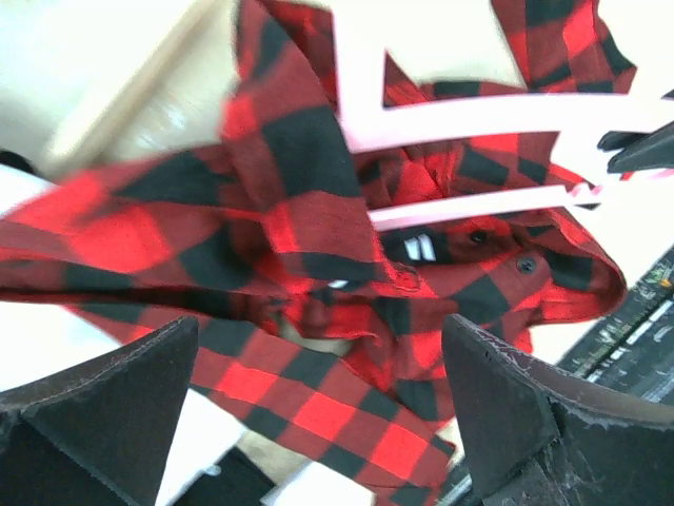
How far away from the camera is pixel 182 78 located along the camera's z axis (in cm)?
33.4

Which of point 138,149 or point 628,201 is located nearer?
point 138,149

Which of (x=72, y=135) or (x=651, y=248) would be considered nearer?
(x=72, y=135)

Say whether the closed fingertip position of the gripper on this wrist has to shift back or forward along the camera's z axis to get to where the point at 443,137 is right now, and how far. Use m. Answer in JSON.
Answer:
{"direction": "forward", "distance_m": 0.022}

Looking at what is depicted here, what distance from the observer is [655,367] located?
41.0cm

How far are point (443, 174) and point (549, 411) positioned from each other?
0.762 ft

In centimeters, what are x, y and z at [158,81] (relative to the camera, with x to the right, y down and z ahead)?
(-15.0, -14.2, 33.1)

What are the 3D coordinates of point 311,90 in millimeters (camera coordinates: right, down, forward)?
(-12, -63, 155)

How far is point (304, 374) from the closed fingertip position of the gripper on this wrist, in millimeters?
203

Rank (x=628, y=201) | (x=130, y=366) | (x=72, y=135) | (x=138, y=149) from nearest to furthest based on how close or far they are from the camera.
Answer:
(x=130, y=366)
(x=72, y=135)
(x=138, y=149)
(x=628, y=201)

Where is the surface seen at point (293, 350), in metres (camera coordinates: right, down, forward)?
(-0.039, 0.074, 0.324)

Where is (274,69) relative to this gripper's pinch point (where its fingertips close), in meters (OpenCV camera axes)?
(-0.018, -0.097, 0.008)

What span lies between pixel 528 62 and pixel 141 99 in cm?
32.2

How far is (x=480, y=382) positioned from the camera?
110 millimetres

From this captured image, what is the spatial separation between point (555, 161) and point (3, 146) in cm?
47.3

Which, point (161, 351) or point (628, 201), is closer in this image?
point (161, 351)

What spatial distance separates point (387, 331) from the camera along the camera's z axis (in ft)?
1.111

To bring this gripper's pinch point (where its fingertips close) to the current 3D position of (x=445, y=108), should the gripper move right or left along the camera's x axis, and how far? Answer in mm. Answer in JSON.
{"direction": "right", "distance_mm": 49}

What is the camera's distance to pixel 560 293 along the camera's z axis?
0.326m

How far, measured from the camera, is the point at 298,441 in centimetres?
35.4

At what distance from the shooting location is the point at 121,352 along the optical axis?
10.6 centimetres

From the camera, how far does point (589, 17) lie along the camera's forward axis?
339 mm

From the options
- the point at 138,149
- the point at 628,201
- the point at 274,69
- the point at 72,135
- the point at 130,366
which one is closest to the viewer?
the point at 130,366

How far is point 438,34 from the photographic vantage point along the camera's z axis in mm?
342

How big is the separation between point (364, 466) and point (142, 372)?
309 mm

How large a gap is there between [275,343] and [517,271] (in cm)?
18.8

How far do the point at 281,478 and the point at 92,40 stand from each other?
42.5cm
